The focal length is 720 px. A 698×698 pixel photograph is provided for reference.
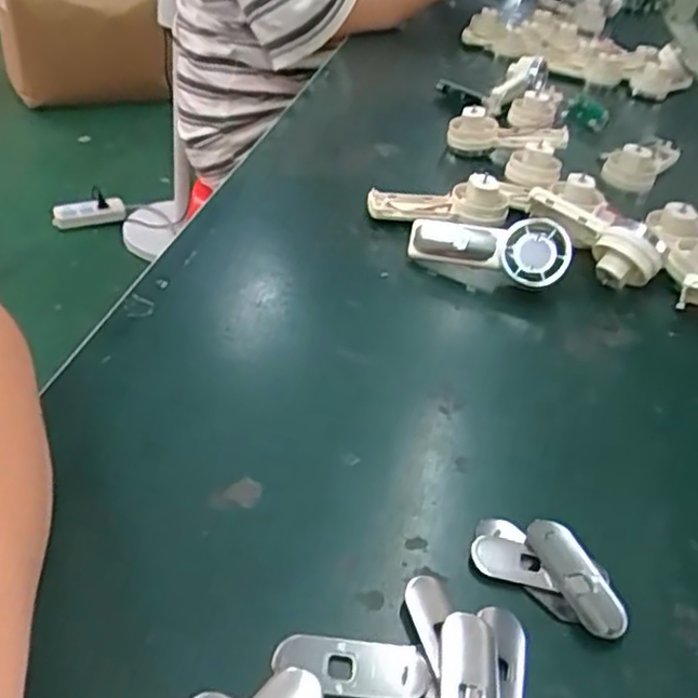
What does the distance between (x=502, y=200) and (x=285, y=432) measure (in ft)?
0.822

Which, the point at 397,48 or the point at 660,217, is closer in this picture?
the point at 660,217

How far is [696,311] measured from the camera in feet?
1.421

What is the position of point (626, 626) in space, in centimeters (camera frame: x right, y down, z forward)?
(9.8, 9.8, 25.3)

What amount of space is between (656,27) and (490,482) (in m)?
0.977

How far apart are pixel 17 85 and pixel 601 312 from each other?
2.068 metres

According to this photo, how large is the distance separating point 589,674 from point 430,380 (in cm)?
15.2

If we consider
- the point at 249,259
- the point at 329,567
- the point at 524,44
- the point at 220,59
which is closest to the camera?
the point at 329,567

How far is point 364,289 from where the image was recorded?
0.410m

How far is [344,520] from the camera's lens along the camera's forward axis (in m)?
0.285

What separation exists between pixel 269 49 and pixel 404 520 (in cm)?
67.5

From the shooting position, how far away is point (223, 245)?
43.4 centimetres

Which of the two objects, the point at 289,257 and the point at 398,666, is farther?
the point at 289,257

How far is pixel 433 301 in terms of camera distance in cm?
42.3

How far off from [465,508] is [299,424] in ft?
0.267

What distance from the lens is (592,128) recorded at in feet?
2.174

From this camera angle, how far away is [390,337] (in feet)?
1.248

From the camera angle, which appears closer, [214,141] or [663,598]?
[663,598]

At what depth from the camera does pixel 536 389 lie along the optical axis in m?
0.357

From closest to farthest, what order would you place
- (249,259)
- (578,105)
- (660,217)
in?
1. (249,259)
2. (660,217)
3. (578,105)

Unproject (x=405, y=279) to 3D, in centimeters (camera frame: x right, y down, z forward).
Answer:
(3.4, -4.2, 43.2)

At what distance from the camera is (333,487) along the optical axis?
29.8 cm

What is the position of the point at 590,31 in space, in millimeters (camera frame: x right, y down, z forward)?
(304, -399, 902)
